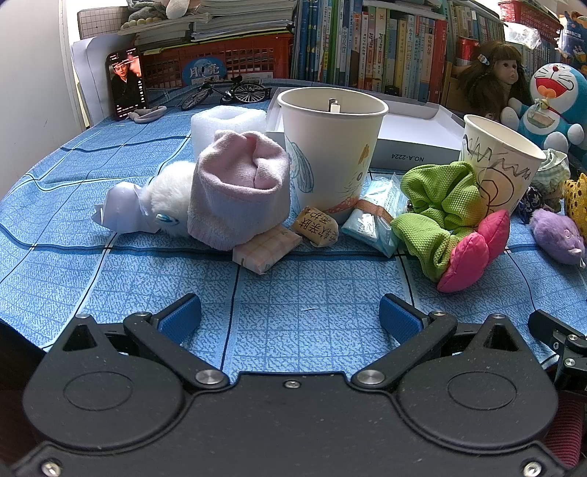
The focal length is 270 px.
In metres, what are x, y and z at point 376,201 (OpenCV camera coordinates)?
(0.068, -0.024, 0.212)

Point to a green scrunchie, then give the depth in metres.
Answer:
(440, 206), 0.178 metres

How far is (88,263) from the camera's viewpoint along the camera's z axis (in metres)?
0.170

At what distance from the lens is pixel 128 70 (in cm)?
43.9

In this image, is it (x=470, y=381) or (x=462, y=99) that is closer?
(x=470, y=381)

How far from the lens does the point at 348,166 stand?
174mm

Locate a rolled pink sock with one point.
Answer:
(239, 191)

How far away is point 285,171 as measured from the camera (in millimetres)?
146

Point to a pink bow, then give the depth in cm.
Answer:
(473, 253), 13.4 cm

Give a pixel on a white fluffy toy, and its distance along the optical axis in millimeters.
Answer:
(172, 198), 173 millimeters

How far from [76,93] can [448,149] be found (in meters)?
0.622

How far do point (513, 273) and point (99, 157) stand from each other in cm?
50.1

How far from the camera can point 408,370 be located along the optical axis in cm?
6.1

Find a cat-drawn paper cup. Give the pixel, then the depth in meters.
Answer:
(332, 147), 0.163 meters

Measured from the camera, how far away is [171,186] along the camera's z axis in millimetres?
178

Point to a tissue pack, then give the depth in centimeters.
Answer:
[374,217], 19.5 centimeters

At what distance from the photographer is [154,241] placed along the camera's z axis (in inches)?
7.41

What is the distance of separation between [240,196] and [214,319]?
70mm

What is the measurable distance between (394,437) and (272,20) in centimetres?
61.5

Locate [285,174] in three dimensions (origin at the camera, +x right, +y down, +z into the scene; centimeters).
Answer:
(-0.4, -3.1, 14.6)

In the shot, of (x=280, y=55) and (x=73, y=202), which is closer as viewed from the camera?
(x=73, y=202)

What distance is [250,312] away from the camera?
0.492ft

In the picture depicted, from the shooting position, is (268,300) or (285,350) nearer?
(285,350)
